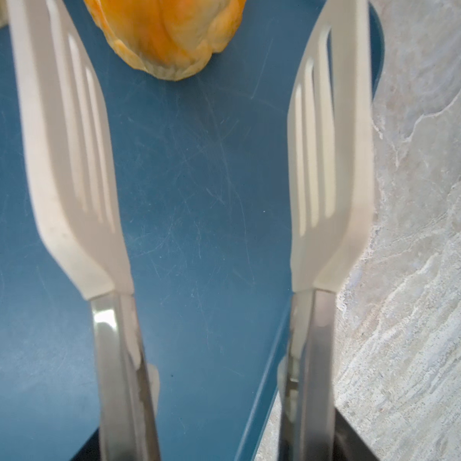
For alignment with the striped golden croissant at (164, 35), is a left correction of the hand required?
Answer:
Yes.
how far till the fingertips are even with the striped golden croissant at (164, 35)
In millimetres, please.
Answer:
Approx. 89 millimetres.
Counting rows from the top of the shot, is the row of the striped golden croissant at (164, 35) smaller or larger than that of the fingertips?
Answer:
Smaller.
